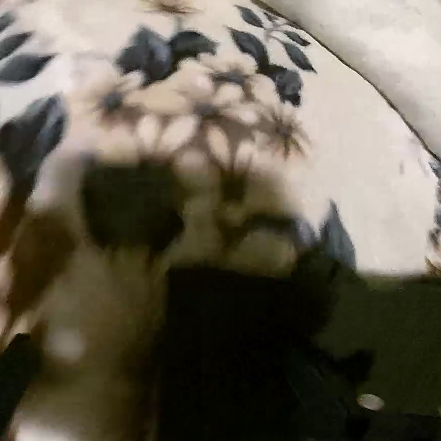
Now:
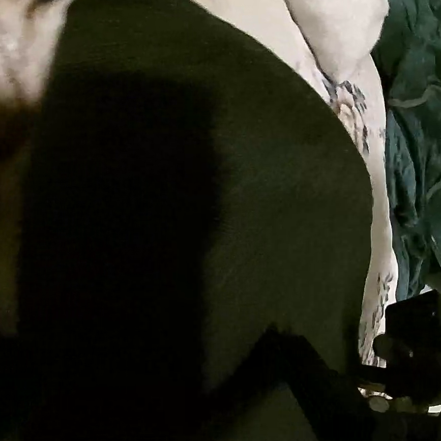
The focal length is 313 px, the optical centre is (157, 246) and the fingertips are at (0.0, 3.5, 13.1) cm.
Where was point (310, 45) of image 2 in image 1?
[412, 127]
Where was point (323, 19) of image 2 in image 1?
[420, 101]
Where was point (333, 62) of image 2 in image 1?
[435, 140]
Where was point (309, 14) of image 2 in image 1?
[402, 98]
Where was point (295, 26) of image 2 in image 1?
[394, 114]
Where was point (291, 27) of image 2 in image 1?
[389, 120]
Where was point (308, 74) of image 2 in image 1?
[413, 166]
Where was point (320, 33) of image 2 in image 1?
[417, 116]
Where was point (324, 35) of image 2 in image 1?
[425, 118]
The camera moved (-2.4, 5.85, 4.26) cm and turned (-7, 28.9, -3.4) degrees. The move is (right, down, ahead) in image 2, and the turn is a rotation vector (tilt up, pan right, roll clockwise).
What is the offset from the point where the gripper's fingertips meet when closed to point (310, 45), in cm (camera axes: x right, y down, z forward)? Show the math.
In image 1: (412, 127)
Lens distortion: too large to triangulate
Estimated depth ≈ 19.8 cm
Right of the camera ≈ 12.7 cm
Down from the camera ≈ -16.8 cm
From the fingertips = (right, down, depth) - fingertips = (12.7, -16.8, 19.8) - (0.0, 3.5, 13.1) = (12.7, -20.3, 6.7) cm
Between the fingers? no
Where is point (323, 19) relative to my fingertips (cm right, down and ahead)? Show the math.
In image 1: (420, 101)
Lens distortion: too large to triangulate
Estimated depth ≈ 17.4 cm
Right of the camera ≈ 13.4 cm
Down from the camera ≈ -18.2 cm
From the fingertips = (right, down, depth) - fingertips = (13.4, -18.2, 17.4) - (0.0, 3.5, 13.1) = (13.4, -21.7, 4.3) cm
Between the fingers? no
